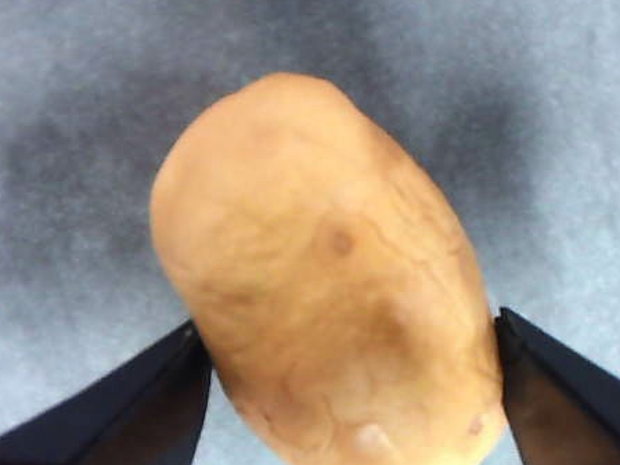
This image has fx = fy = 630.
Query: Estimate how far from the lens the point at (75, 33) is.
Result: Somewhere near 15.1 cm.
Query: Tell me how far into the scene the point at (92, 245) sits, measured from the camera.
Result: The point at (92, 245) sits about 15.6 cm away.
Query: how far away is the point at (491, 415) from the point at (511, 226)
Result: Close to 6.5 cm.
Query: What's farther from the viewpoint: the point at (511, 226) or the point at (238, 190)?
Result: The point at (511, 226), I'd say.
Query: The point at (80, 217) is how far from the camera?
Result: It's 15.5 cm away.
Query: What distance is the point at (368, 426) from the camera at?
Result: I'd say 10.7 cm.
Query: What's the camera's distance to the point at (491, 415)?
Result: It's about 11.5 cm away.
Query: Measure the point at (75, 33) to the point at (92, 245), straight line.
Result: Somewhere around 5.0 cm.
